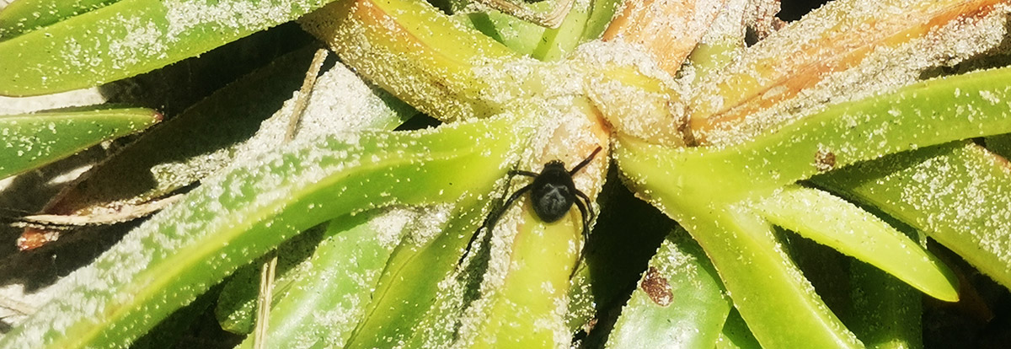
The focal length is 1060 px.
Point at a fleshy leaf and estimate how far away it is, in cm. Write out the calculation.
Position in the image: (858, 237)
Endpoints: (769, 196), (957, 285)
Size in pixels = √((957 − 769)² + (285 − 196)²) = 208 px
Real size ≈ 3.2 cm
Distance from the camera = focal length × real size ÷ size in pixels = 1060 × 3.2 ÷ 208 = 16.3 cm
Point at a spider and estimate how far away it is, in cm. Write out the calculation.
Position in the image: (548, 196)
Endpoints: (460, 258), (600, 151)
Size in pixels = √((600 − 460)² + (258 − 151)²) = 176 px
Real size ≈ 2.8 cm
Distance from the camera = focal length × real size ÷ size in pixels = 1060 × 2.8 ÷ 176 = 16.9 cm
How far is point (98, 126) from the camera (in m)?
0.17
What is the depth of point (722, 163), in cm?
16.5
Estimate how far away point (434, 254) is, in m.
0.18
